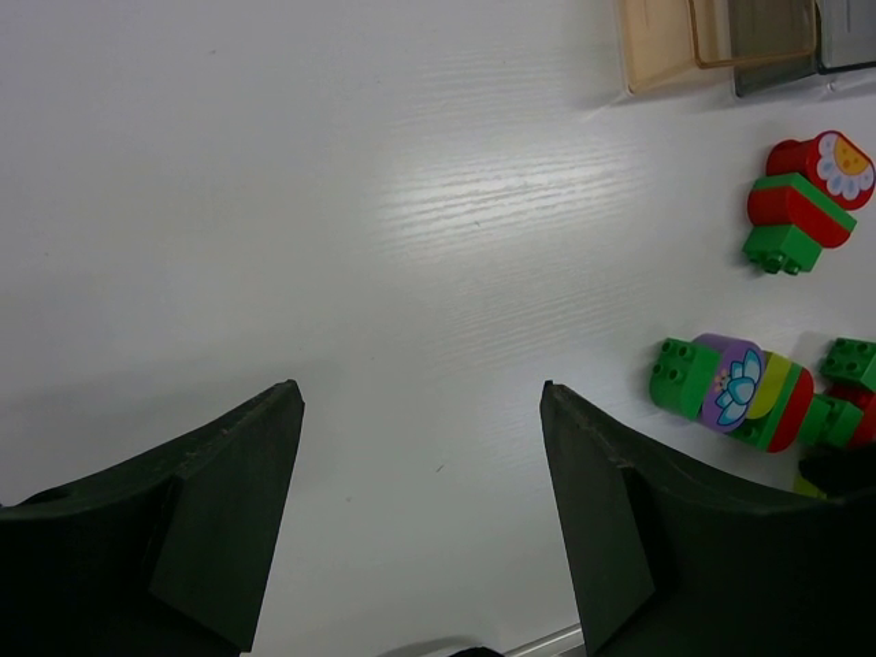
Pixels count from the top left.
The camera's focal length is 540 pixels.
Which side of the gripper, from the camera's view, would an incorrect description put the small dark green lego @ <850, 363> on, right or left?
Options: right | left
left
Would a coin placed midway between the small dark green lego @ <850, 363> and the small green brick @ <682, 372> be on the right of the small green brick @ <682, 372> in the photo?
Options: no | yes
yes
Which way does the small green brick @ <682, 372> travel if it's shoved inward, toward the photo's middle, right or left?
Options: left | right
left
